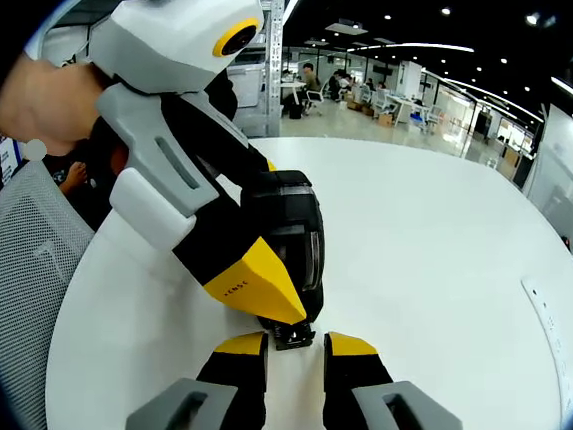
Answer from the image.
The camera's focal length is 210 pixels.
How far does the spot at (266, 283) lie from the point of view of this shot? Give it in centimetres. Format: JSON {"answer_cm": 7.8}
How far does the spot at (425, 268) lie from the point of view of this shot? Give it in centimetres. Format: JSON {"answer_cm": 17.7}
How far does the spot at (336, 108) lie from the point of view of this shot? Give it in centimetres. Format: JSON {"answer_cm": 470.0}
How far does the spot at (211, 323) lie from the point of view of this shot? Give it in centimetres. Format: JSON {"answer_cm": 13.7}
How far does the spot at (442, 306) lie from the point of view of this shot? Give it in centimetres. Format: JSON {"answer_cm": 14.0}
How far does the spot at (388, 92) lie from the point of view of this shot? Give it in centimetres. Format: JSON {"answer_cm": 401.2}
